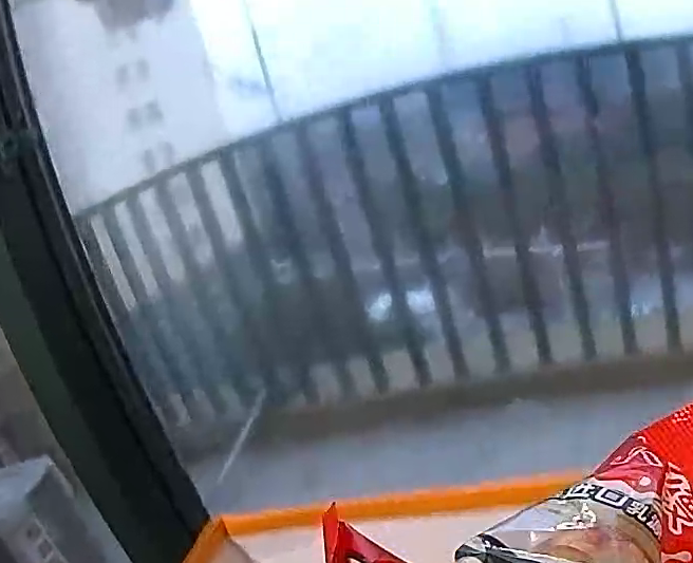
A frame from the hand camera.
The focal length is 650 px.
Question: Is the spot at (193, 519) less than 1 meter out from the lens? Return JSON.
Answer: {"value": true}

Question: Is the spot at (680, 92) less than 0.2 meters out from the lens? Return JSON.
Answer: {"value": false}

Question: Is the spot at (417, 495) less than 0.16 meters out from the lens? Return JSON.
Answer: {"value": false}

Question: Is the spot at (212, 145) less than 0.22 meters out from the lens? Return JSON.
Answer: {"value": false}

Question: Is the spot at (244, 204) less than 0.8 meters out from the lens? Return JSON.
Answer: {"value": true}

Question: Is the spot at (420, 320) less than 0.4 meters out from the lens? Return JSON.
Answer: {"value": false}

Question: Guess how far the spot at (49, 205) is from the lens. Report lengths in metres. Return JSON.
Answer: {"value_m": 0.612}

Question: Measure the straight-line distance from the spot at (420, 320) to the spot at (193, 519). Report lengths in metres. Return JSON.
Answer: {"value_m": 0.372}

